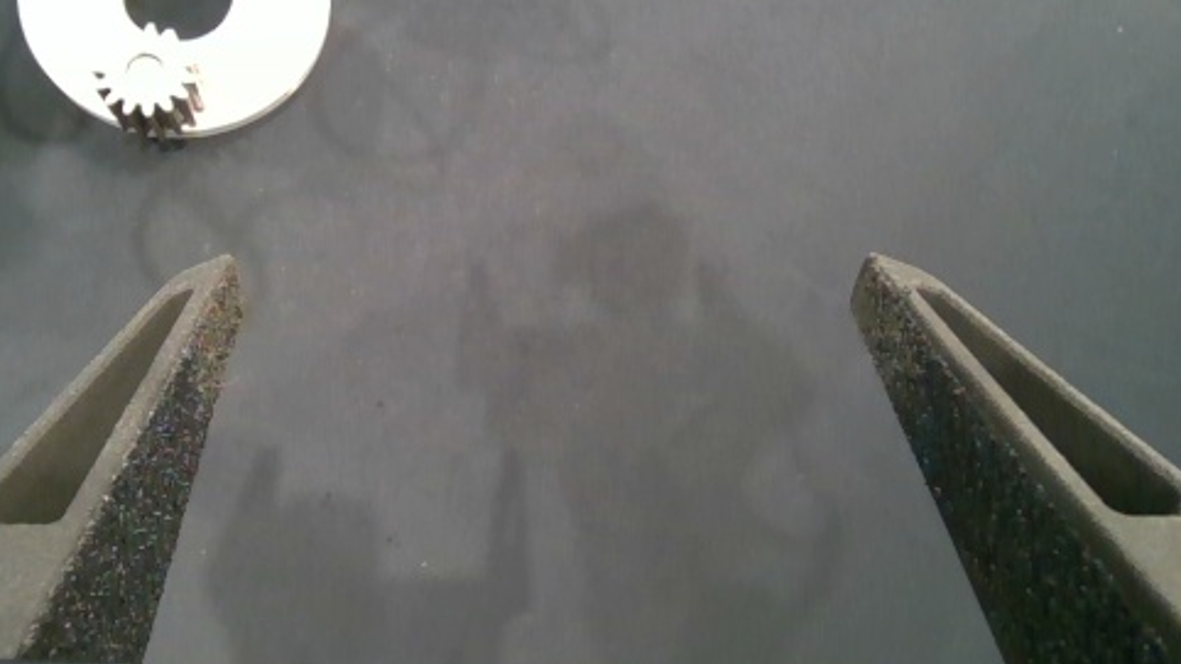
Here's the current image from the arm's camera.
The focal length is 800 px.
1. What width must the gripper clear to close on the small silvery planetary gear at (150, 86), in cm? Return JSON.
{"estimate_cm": 3.9}
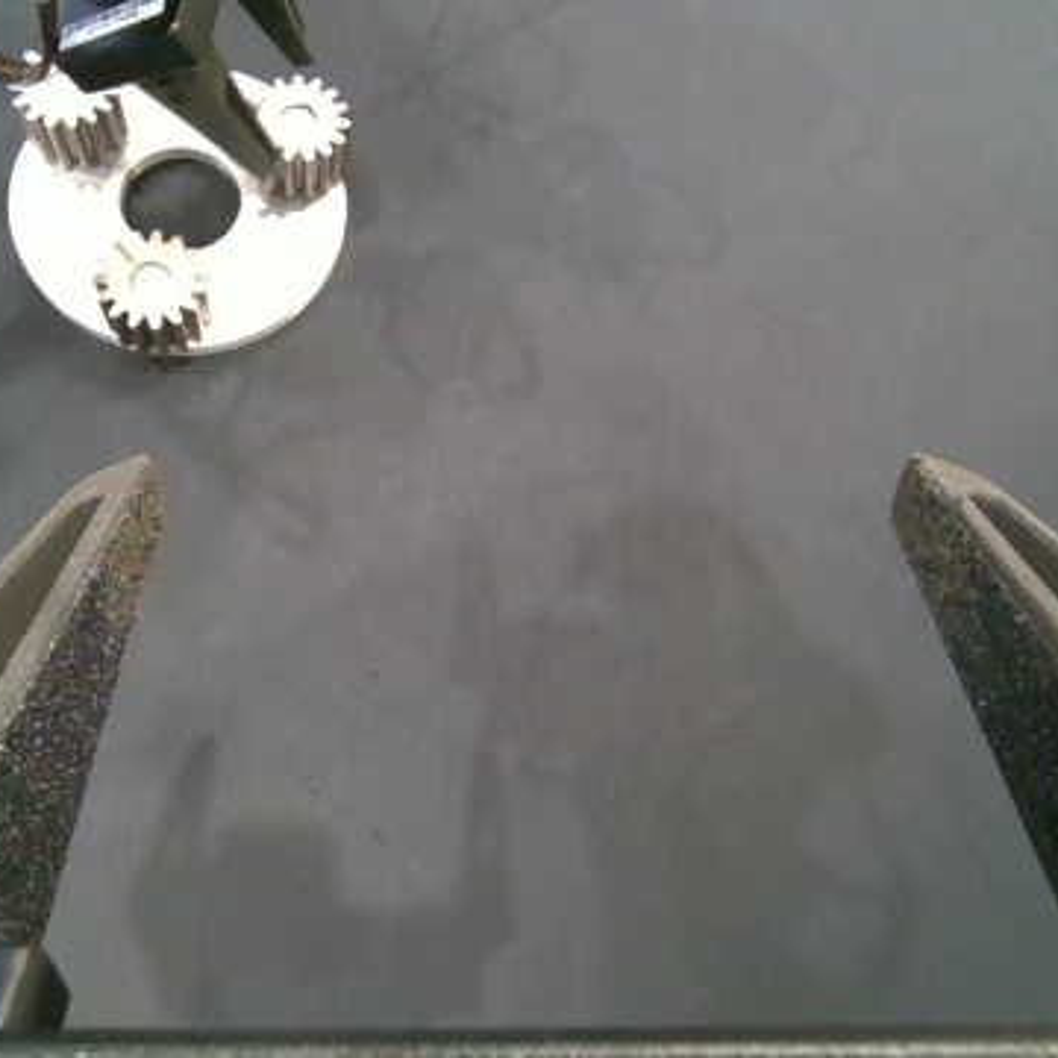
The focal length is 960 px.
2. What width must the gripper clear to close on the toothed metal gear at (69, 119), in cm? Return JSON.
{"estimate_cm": 3.8}
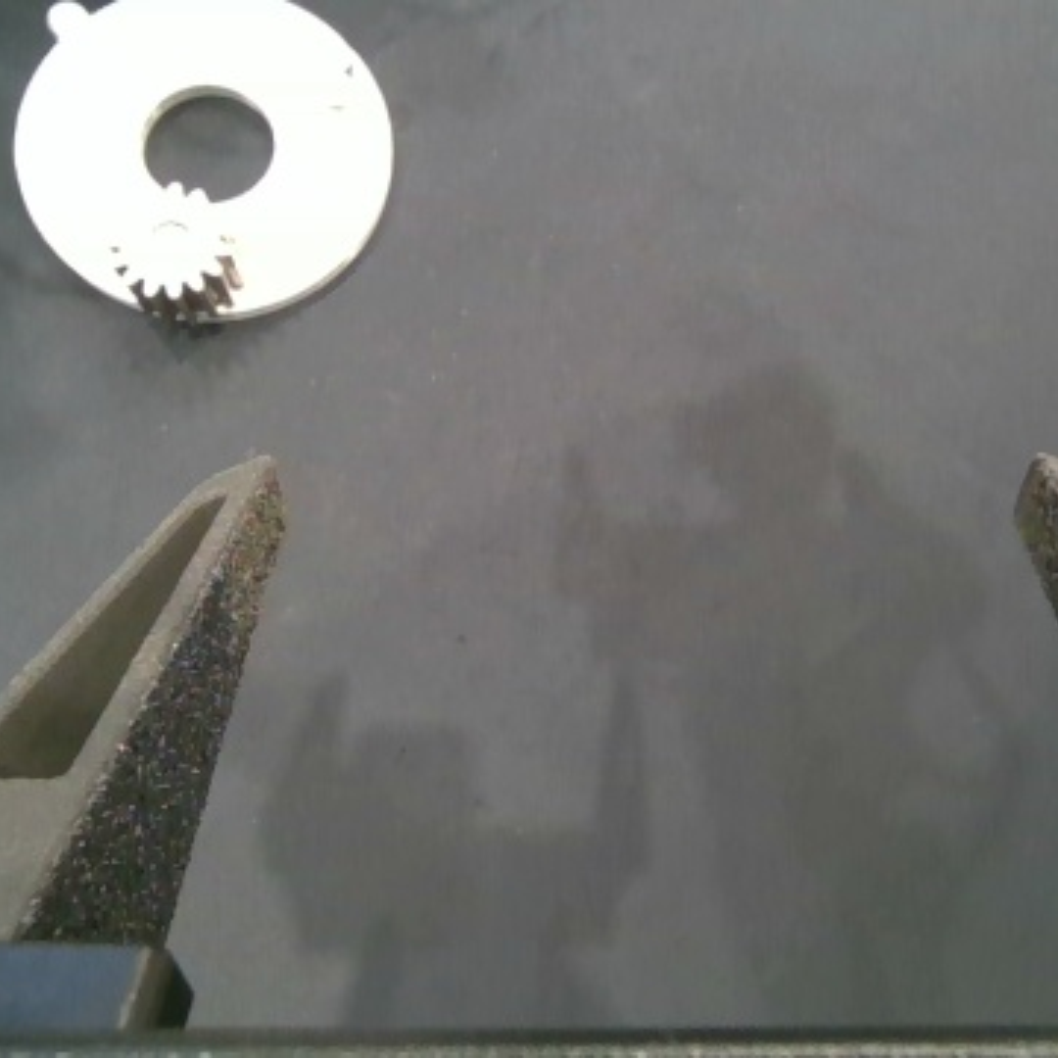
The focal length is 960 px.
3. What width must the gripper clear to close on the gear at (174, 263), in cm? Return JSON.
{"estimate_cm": 3.6}
